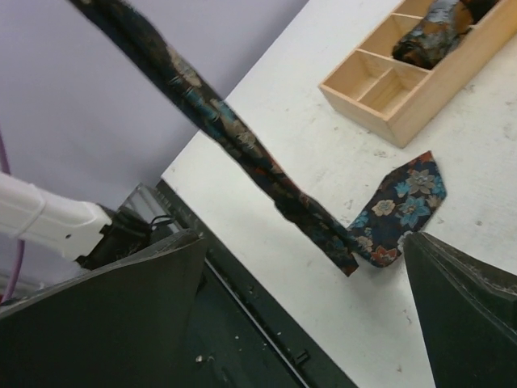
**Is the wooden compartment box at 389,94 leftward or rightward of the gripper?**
right

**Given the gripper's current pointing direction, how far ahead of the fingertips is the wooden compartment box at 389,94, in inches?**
13.3

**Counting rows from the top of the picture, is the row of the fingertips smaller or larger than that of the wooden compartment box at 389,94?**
larger

